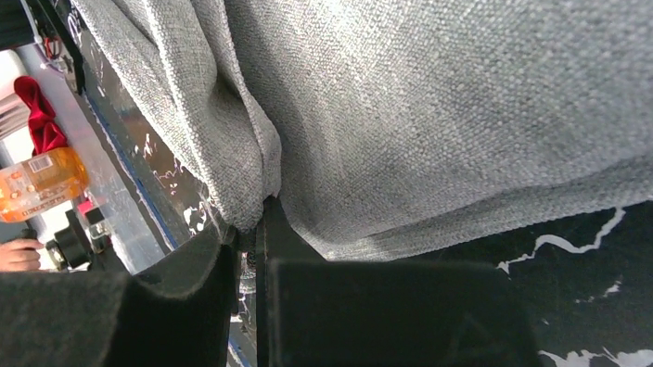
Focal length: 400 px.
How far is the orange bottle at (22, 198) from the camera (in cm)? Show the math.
Real size: about 9.1 cm
Opposite edges: (10, 167), (29, 217)
Apparent size = sqrt((29 - 10)^2 + (217 - 167)^2) = 53 px
Depth = focal length * real size / apparent size = 400 * 9.1 / 53 = 68.7 cm
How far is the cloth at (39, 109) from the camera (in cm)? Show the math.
Real size: about 13.9 cm
Opposite edges: (30, 77), (50, 149)
Apparent size = sqrt((50 - 30)^2 + (149 - 77)^2) = 75 px
Depth = focal length * real size / apparent size = 400 * 13.9 / 75 = 74.1 cm
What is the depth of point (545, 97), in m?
0.068
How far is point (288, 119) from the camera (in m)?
0.140
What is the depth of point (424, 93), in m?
0.091
